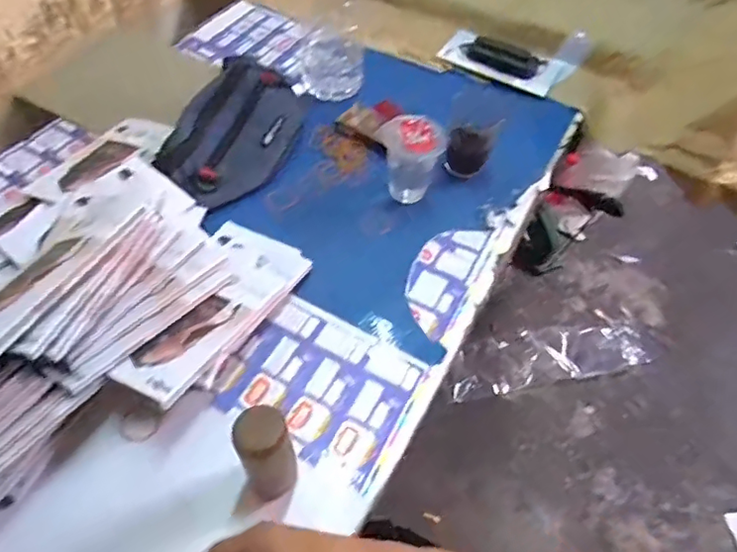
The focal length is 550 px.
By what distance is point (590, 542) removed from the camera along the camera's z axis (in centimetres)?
129.2

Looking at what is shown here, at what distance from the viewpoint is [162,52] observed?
3.097 feet

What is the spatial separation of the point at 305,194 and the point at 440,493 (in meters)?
0.964

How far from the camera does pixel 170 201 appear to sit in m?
0.614

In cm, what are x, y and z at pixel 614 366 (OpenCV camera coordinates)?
(66.3, 24.4, 149.2)

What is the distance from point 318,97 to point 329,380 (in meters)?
0.444

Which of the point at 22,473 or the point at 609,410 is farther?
the point at 609,410

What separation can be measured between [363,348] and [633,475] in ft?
3.599

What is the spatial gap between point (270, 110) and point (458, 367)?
2.978ft

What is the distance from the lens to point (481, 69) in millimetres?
857

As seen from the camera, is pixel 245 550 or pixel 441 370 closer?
pixel 245 550

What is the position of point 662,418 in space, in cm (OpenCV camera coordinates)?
(77.6, 37.8, 146.4)

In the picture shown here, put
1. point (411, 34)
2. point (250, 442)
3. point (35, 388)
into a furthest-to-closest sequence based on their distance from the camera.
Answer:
1. point (411, 34)
2. point (35, 388)
3. point (250, 442)

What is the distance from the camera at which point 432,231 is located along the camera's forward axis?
0.719m

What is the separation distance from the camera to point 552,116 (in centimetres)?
82.0

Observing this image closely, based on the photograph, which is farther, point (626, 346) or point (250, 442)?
point (626, 346)

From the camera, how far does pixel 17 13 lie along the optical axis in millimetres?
710

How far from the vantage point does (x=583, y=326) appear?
155.9 cm

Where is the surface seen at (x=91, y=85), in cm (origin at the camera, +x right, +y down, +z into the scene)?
(-42.8, -29.5, 85.7)

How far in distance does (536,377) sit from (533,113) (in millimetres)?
855

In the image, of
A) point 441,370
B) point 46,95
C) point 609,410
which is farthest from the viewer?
point 609,410

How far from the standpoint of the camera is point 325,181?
714mm

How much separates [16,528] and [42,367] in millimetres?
130
